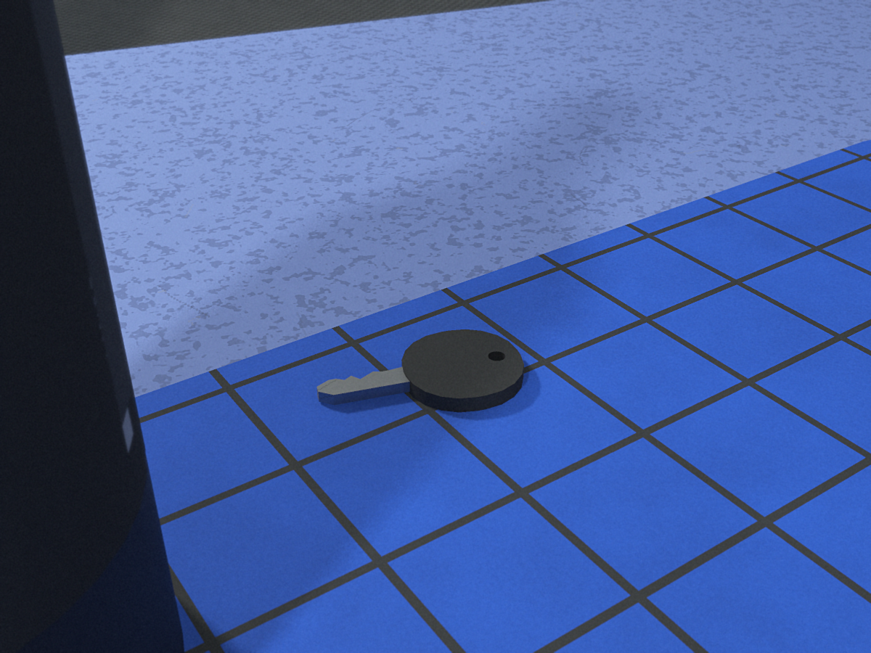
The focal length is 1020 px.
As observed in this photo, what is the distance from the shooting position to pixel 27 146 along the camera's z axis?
10.3 cm

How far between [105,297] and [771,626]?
12.0cm

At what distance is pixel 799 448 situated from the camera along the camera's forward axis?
0.693 feet

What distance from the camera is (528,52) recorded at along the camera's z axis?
442 millimetres

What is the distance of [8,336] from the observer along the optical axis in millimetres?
105

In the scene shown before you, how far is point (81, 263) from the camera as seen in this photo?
4.60 inches

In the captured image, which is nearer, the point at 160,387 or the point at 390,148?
the point at 160,387

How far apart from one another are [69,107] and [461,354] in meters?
0.132

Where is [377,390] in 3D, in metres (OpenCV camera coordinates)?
(-0.013, 0.014, 0.225)

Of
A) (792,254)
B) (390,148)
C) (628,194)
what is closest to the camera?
(792,254)

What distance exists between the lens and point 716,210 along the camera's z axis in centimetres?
30.6

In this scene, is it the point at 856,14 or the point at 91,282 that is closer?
the point at 91,282

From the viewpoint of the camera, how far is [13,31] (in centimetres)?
9.9

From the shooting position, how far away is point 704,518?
19.4cm

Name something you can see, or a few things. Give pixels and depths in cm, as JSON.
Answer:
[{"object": "key", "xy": [442, 374], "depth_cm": 22.8}]

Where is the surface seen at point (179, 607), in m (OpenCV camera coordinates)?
(-0.044, 0.049, 0.176)

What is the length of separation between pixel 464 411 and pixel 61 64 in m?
0.129

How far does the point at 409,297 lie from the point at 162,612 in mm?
132
